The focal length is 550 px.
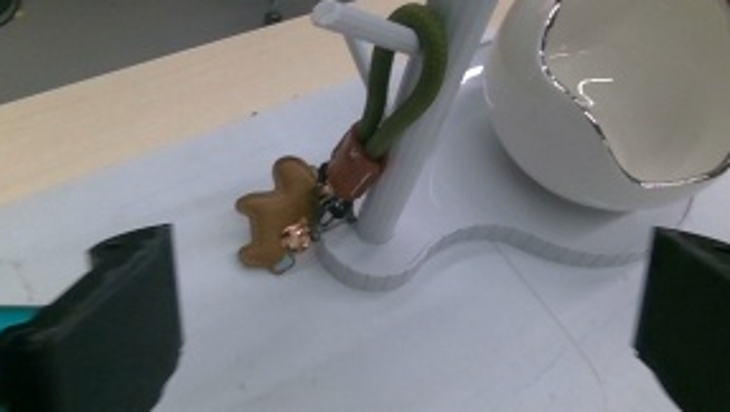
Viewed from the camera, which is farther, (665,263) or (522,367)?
(522,367)

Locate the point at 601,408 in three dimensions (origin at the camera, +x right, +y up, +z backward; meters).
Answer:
(0.113, -0.097, -0.263)

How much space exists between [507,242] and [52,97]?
0.907ft

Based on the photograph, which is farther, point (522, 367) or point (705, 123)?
point (705, 123)

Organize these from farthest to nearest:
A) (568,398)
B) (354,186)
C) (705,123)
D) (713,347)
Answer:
(705,123), (568,398), (354,186), (713,347)

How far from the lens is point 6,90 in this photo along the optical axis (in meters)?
1.080

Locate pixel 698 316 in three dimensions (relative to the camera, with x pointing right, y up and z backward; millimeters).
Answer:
(47, -16, -78)

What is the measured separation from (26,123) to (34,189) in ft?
0.154

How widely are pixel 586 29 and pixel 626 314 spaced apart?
15.6cm

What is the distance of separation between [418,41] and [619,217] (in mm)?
202

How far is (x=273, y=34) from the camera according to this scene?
385 millimetres

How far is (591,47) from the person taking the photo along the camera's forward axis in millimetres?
317

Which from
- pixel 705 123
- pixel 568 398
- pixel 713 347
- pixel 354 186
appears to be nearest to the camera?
pixel 713 347

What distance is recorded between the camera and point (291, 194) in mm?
263

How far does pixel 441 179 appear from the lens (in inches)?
11.85

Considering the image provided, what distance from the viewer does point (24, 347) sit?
0.199ft

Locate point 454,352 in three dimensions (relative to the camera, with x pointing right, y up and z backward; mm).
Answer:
(43, -71, -265)

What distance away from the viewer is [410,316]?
27.0 centimetres

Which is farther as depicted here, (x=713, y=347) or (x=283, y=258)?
(x=283, y=258)

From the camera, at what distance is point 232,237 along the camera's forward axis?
0.904ft

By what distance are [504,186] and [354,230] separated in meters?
0.091

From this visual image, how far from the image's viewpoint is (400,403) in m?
0.247

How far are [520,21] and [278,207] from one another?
0.142 meters
